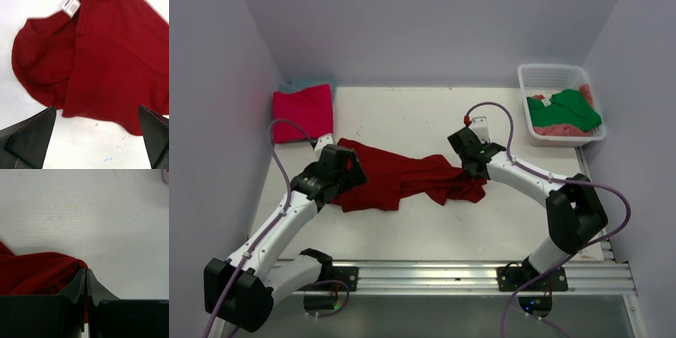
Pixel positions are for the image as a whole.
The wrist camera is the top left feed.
* **gripper advance to level with the small white label at (71, 6) (mm):** 164
* **the small white label at (71, 6) lateral side:** left
